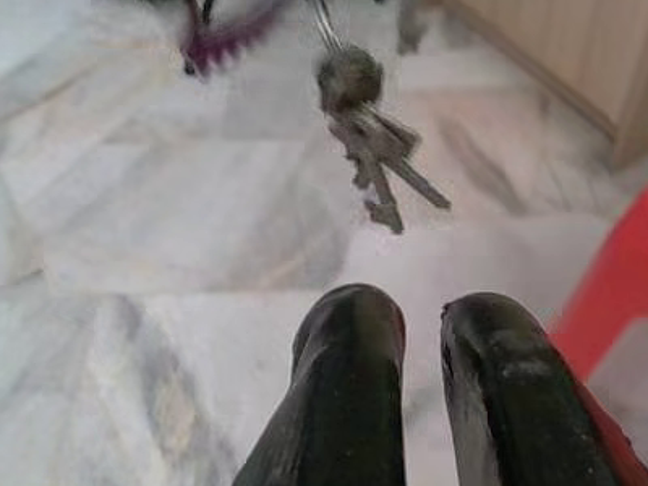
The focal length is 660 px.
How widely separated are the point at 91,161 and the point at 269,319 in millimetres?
506

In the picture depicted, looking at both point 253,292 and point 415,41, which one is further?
point 415,41

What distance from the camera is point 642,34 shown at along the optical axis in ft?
2.857

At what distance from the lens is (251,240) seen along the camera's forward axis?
3.491 ft

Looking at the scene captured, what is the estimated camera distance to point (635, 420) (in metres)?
0.809

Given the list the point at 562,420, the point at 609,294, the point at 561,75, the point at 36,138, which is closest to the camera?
the point at 562,420

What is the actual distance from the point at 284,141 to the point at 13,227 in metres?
0.478

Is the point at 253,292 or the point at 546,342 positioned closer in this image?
the point at 546,342

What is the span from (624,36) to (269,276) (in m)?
0.630

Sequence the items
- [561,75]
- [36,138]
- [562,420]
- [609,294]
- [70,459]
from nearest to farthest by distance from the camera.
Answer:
1. [562,420]
2. [609,294]
3. [70,459]
4. [561,75]
5. [36,138]

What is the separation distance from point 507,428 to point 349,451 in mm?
16

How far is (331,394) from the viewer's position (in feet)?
0.219

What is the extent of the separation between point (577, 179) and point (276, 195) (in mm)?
507

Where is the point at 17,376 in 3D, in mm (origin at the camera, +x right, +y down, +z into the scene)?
(-437, 193, 983)

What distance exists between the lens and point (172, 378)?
93.8 cm

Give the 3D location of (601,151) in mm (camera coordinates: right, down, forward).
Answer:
(480, -160, 1086)

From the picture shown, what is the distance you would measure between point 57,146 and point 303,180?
48.7 centimetres

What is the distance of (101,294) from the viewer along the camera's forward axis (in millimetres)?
1054

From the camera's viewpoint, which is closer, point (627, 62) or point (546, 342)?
point (546, 342)

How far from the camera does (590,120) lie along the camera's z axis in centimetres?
111.6

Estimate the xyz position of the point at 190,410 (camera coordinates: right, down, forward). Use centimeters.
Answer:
(-18.0, 22.8, 90.3)

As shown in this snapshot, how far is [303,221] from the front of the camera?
107.2 cm

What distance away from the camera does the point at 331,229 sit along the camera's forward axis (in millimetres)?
1052
